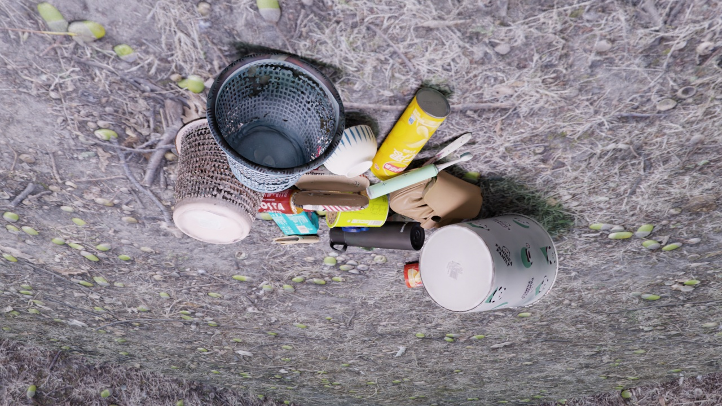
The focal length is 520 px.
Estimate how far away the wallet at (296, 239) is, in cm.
136.1
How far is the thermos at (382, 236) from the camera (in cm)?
125.2
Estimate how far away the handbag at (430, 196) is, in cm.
114.1
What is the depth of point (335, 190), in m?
1.036
